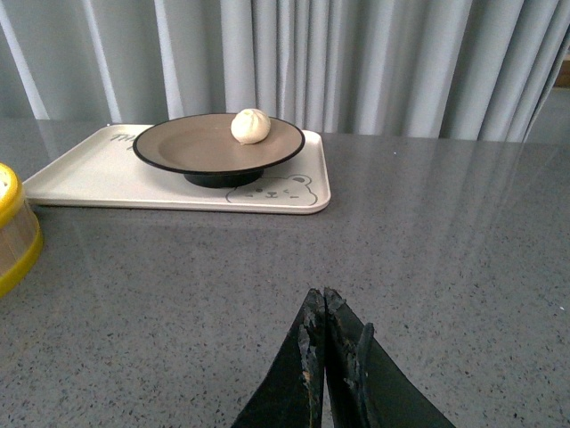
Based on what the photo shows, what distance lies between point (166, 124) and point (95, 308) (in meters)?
0.34

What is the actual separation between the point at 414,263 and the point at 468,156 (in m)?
0.35

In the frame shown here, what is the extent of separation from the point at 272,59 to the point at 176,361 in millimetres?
516

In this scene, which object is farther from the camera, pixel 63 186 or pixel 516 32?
pixel 516 32

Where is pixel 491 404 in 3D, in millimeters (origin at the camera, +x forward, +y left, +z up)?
(223, -131, -118)

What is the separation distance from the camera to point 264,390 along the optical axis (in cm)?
6.3

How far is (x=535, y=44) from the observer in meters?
0.55

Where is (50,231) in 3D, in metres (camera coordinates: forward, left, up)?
(0.386, 0.258, -0.014)

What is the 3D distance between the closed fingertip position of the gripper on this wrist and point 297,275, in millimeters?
229

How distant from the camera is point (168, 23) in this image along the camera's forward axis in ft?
1.90

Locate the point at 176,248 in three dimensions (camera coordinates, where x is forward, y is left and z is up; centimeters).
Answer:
(36.1, 11.1, -3.1)

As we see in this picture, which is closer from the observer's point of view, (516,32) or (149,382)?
(149,382)

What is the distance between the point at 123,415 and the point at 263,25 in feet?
1.84

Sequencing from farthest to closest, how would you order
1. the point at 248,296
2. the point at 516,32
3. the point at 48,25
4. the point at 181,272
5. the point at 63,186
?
the point at 48,25 > the point at 516,32 > the point at 63,186 > the point at 181,272 > the point at 248,296

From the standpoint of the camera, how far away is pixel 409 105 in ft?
2.18

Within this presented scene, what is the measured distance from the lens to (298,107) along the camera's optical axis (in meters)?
0.66

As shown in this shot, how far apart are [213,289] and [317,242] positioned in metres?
0.12

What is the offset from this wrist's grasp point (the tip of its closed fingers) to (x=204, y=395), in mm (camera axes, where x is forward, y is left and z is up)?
(124, 59, -90)

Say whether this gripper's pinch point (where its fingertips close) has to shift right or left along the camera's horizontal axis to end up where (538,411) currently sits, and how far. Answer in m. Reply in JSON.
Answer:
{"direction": "right", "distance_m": 0.150}

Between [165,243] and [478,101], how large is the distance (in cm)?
58.6

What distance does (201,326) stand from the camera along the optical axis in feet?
0.90

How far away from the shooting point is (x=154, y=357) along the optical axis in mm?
249

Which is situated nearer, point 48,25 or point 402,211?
point 402,211

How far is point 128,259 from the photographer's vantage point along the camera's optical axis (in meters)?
0.35

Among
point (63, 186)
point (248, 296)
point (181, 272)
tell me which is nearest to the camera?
point (248, 296)

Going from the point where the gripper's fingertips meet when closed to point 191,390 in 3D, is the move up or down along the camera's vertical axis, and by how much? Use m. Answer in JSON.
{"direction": "down", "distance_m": 0.089}

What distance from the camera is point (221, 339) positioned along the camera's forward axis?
0.864ft
